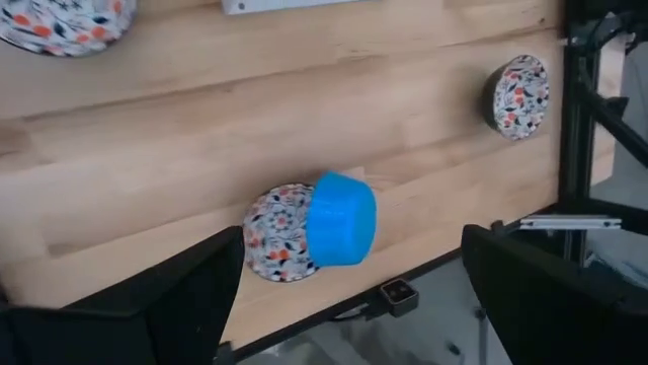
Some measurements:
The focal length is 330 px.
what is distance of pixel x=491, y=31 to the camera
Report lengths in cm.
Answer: About 50 cm.
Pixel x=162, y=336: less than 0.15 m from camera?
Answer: yes
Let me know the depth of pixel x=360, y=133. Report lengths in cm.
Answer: 45 cm or so.
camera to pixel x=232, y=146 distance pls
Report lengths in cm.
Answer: That's 38 cm.
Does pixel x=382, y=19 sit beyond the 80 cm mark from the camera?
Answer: no
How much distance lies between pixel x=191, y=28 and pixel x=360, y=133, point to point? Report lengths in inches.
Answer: My estimate is 9 in.
